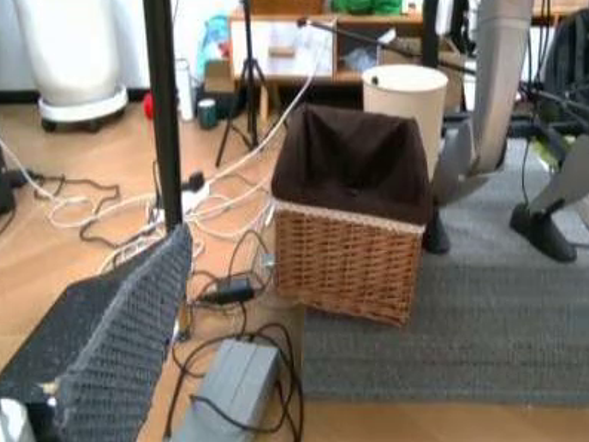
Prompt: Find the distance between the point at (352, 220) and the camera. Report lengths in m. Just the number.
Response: 0.93

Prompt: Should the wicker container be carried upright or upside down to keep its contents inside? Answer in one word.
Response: Upright

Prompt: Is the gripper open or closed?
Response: It can't be told for certain from this photo, because the gripper isn't clearly shown.

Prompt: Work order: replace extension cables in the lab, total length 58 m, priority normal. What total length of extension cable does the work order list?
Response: 58 m

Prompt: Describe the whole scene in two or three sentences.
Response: A cluttered indoor room has a light wooden floor with a grey rug on the right, and a brown woven container with a dark fabric lining stands in the middle. Tangled black and white cables run across the floor on the left, near a grey box-like object. A cream bin, a black stand and a low cabinet are farther back.

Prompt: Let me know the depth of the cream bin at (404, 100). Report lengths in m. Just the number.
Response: 1.28

